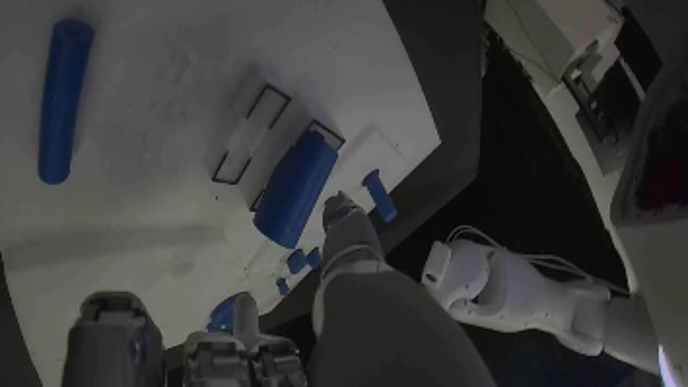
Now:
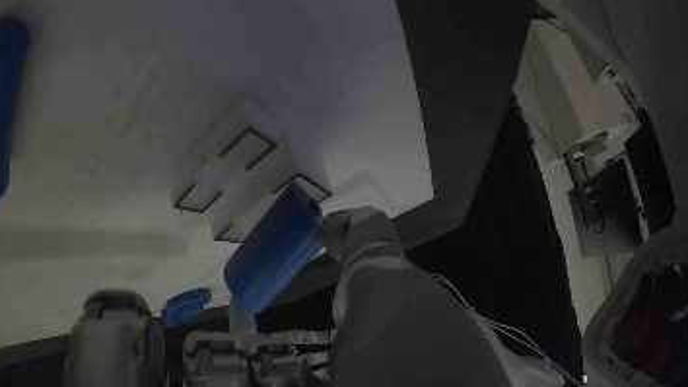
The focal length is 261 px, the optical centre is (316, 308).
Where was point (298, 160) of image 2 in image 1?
[310, 112]
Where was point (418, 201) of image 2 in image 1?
[428, 149]
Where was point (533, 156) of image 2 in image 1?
[533, 91]
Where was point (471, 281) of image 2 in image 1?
[500, 234]
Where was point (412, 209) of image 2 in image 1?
[425, 159]
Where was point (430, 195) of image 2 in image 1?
[437, 141]
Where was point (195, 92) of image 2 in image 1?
[220, 68]
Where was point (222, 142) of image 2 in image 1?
[247, 106]
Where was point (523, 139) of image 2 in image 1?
[520, 77]
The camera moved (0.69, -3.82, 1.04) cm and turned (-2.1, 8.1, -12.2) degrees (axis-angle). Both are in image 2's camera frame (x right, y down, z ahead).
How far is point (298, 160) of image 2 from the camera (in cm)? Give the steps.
Same point in image 1: (310, 112)
Lens distortion: too large to triangulate
Estimated depth: about 12.0 cm
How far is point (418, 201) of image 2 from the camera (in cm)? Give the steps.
Same point in image 1: (428, 149)
Lens distortion: too large to triangulate
Estimated depth: about 29.8 cm
